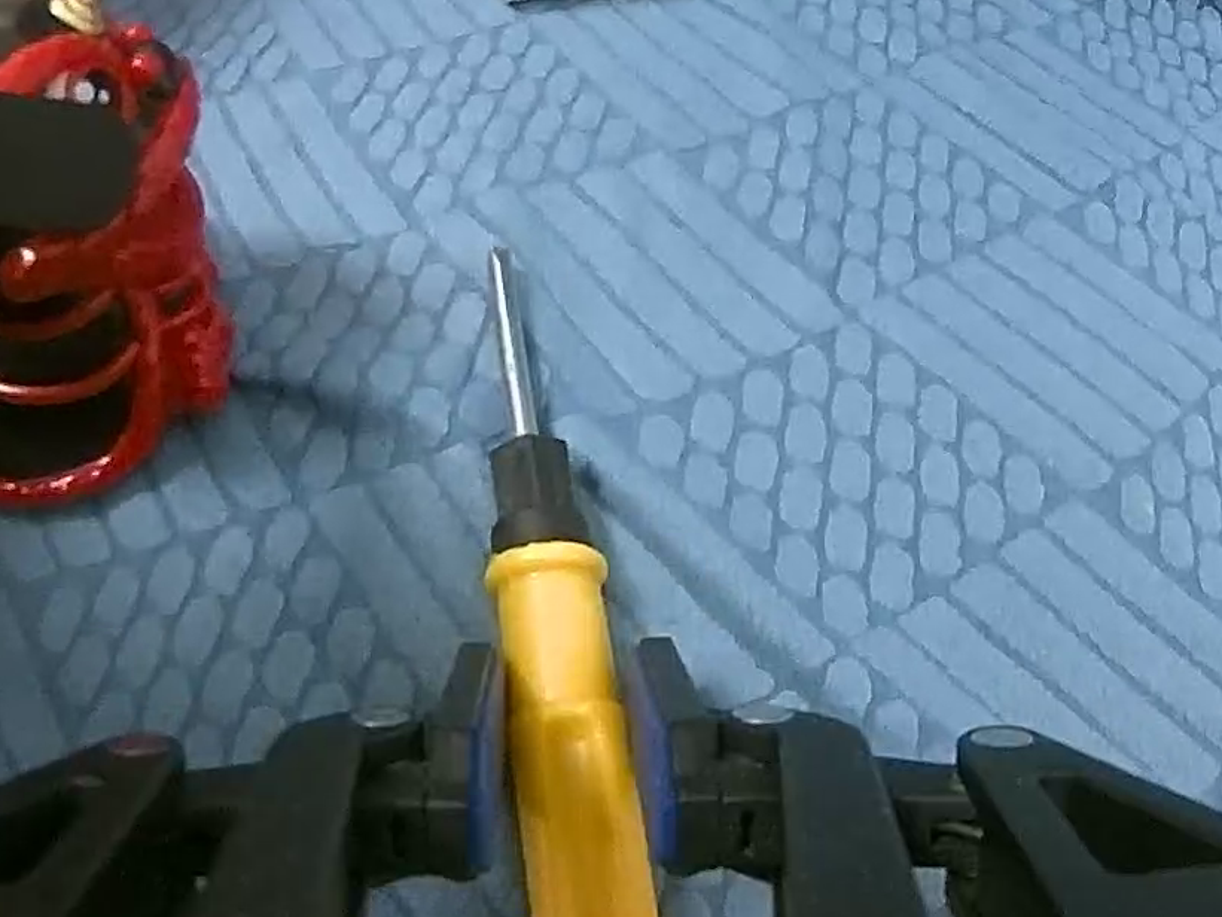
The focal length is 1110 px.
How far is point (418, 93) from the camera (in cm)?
26.2
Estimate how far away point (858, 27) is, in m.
0.281
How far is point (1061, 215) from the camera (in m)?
0.244
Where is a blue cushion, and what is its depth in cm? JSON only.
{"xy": [913, 320], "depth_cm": 22.4}
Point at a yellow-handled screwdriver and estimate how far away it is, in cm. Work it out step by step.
Position in the image: (555, 618)
Edge pixels: (494, 621), (606, 605)
Apparent span = sqrt((606 - 494)^2 + (621 - 605)^2) = 113 px
Physical span ≈ 1.5 cm
Distance = focal length * physical span / apparent span = 1110 * 1.5 / 113 = 14.7 cm
